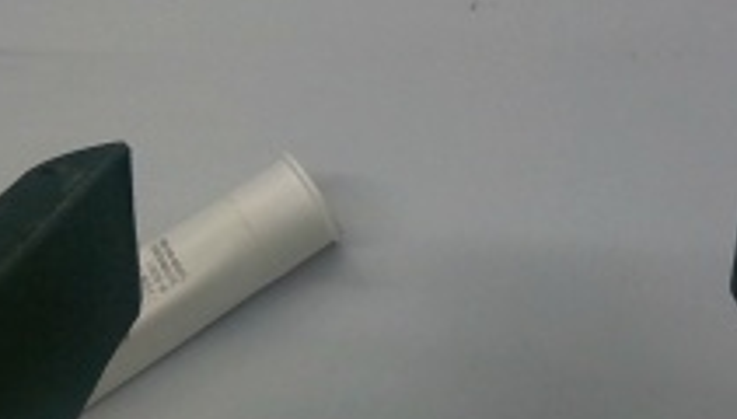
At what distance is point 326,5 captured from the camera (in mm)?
246

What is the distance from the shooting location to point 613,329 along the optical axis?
17.4cm

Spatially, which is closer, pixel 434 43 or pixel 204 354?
pixel 204 354

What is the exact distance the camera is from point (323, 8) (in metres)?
0.245

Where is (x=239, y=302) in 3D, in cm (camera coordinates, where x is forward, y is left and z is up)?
(18.3, 3.1, -2.2)

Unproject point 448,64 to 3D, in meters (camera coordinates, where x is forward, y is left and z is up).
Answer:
(0.223, -0.024, 0.043)

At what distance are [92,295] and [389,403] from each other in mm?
100

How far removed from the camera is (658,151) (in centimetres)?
19.6

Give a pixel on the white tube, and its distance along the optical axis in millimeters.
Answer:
[225,256], 175 millimeters

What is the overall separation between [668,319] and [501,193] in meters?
0.050

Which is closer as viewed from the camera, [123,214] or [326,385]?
[123,214]

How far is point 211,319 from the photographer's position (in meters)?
0.181

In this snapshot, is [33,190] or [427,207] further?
[427,207]

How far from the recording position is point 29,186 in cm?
8.3

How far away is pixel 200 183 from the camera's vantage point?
214mm

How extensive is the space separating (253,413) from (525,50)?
0.413 ft

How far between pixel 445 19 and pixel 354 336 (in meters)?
0.107

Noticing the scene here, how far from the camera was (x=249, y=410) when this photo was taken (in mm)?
177
